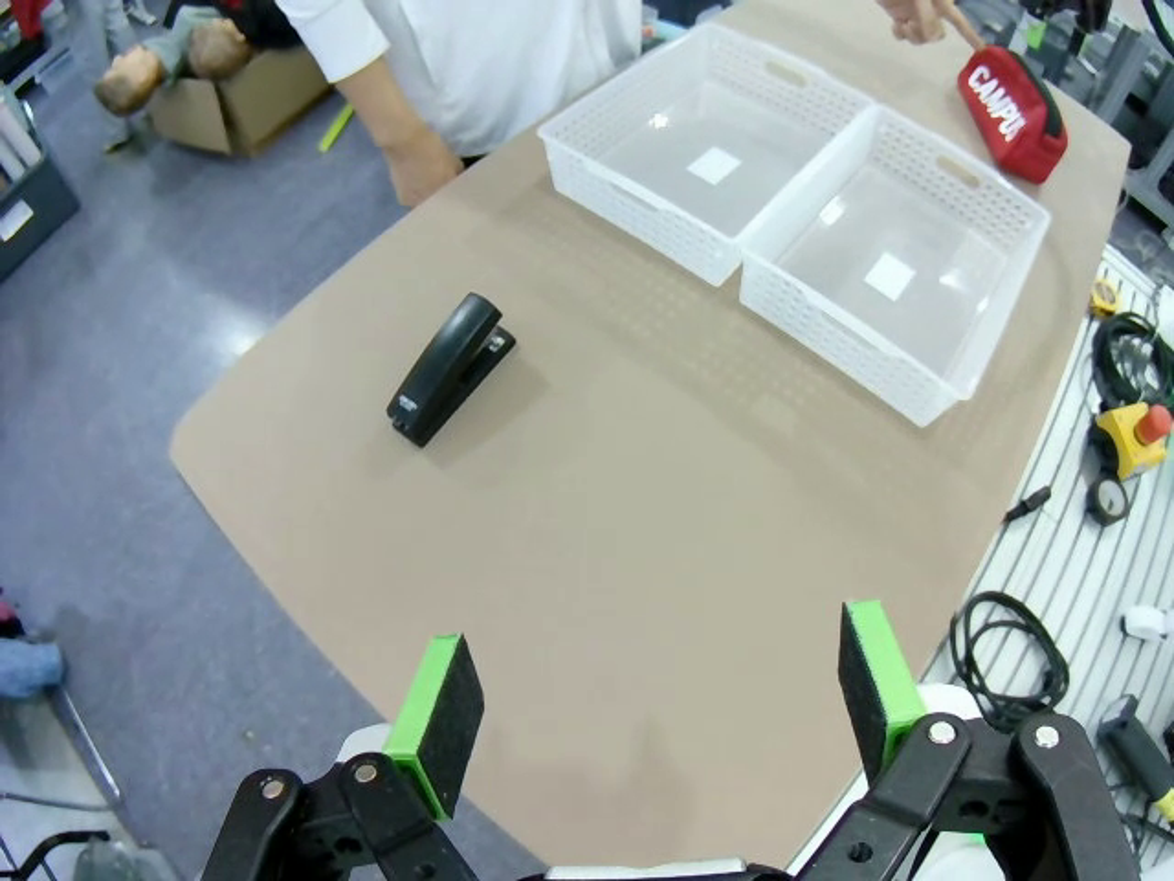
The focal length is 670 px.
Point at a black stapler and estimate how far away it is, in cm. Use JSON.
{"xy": [470, 344], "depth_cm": 48.7}
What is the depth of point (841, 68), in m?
0.722
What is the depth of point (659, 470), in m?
0.499
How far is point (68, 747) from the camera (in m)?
1.161
